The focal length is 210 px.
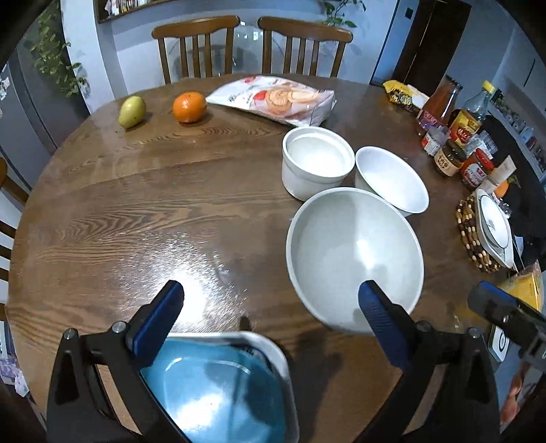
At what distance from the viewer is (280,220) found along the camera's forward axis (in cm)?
24.6

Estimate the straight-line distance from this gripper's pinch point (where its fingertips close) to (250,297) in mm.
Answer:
84

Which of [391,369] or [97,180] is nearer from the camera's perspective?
[391,369]

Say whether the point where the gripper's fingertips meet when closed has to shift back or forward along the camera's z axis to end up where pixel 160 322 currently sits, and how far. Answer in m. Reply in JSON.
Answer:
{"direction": "back", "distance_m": 0.055}

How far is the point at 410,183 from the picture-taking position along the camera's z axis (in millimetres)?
253

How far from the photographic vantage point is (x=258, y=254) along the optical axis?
0.733 ft

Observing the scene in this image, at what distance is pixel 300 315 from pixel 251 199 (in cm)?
14.7

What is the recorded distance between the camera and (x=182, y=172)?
0.877 ft

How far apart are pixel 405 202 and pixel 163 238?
0.322 meters

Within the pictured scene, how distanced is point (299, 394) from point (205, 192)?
0.258 m

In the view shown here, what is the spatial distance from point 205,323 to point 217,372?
0.052 metres

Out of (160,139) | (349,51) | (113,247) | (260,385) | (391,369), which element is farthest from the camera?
(349,51)

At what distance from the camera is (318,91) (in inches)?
11.96

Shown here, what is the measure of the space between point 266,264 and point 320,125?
27.4 centimetres

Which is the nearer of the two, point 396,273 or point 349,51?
point 396,273

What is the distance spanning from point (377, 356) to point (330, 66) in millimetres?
1572

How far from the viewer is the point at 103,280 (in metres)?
0.183

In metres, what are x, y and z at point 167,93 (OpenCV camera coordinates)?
(-0.257, -0.313, 0.385)

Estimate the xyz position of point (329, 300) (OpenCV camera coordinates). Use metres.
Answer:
(0.055, 0.076, 0.191)

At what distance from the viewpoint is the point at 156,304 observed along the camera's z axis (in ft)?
0.259

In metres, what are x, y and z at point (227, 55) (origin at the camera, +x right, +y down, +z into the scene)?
(-0.237, -0.845, 0.781)

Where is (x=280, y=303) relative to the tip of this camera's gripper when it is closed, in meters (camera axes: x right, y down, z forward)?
(0.007, 0.046, 0.070)

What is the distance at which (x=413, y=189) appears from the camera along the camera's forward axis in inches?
9.77

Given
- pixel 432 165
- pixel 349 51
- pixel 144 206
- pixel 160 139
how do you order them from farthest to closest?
pixel 349 51 > pixel 432 165 > pixel 160 139 > pixel 144 206

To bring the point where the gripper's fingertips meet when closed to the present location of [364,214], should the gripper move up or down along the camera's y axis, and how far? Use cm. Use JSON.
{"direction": "up", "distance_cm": 4.4}

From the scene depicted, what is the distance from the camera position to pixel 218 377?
0.148 metres

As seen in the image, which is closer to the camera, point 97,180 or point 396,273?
point 396,273
